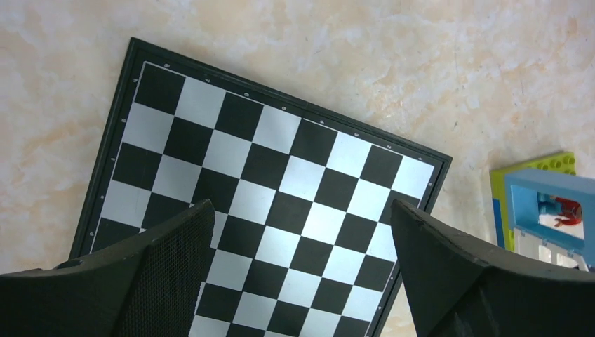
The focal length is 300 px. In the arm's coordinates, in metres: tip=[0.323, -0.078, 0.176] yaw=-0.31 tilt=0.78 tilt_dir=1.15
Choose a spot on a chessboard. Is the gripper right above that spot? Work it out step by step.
Chessboard: pixel (281, 204)
Going straight down, the gripper lands at: (285, 175)
Error right in the image ≈ -0.004 m
Error up in the image ≈ -0.029 m
Image right, in the arm's axes = (cos(yaw), sin(yaw)) = (cos(-0.31), sin(-0.31)) = (0.952, -0.305)
Image up, in the arm's axes = (-sin(yaw), cos(yaw)) = (0.305, 0.952)
Move = error right × image right + error up × image up = -0.004 × (0.952, -0.305) + (-0.029) × (0.305, 0.952) = (-0.013, -0.026) m
New position = tip + move = (0.323, -0.078) + (-0.013, -0.026) = (0.310, -0.104) m
Length of the move = √((-0.013)² + (-0.026)²) = 0.029 m
Lined up (within 0.02 m)? 0.029 ≥ 0.02, so no
